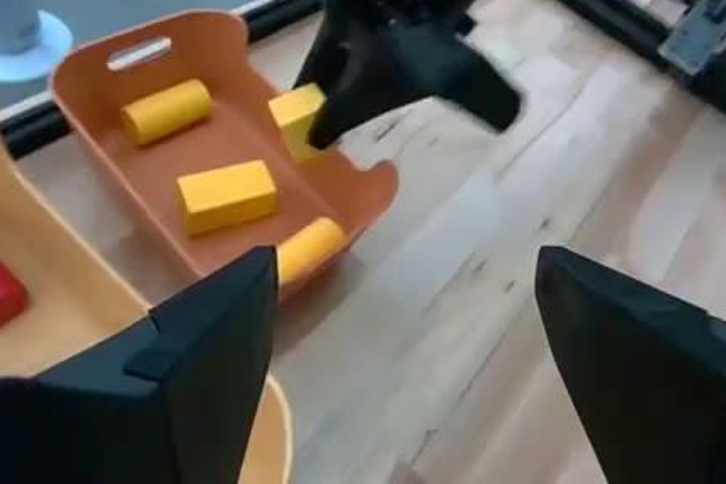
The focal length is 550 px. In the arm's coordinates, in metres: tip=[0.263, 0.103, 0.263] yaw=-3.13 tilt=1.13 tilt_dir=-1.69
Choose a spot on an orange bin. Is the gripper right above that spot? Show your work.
Orange bin: pixel (340, 192)
Spot straight below the gripper: (290, 469)
Error right in the picture ~ 0.033 m
Error up in the picture ~ 0.209 m
Picture right, in the arm's axes = (cos(yaw), sin(yaw)) = (cos(-3.13), sin(-3.13)) = (-1.000, -0.012)
Picture up, in the arm's axes = (-sin(yaw), cos(yaw)) = (0.012, -1.000)
Move = error right * picture right + error up * picture up = 0.033 * (-1.000, -0.012) + 0.209 * (0.012, -1.000) = (-0.030, -0.209) m
Goal = tip + move = (0.263, 0.103) + (-0.030, -0.209) = (0.233, -0.106) m
Length of the move = sqrt((-0.030)**2 + (-0.209)**2) = 0.211 m
Lined up (within 0.02 m)? 0.211 >= 0.02, so no
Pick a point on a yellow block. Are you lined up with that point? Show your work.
Yellow block: pixel (226, 194)
Spot straight below the gripper: (290, 469)
Error right in the picture ~ -0.045 m
Error up in the picture ~ 0.186 m
Picture right, in the arm's axes = (cos(yaw), sin(yaw)) = (cos(-3.13), sin(-3.13)) = (-1.000, -0.012)
Picture up, in the arm's axes = (-sin(yaw), cos(yaw)) = (0.012, -1.000)
Move = error right * picture right + error up * picture up = -0.045 * (-1.000, -0.012) + 0.186 * (0.012, -1.000) = (0.047, -0.185) m
Goal = tip + move = (0.263, 0.103) + (0.047, -0.185) = (0.310, -0.082) m
Length of the move = sqrt(0.047**2 + (-0.185)**2) = 0.191 m
Lined up (within 0.02 m)? 0.191 >= 0.02, so no
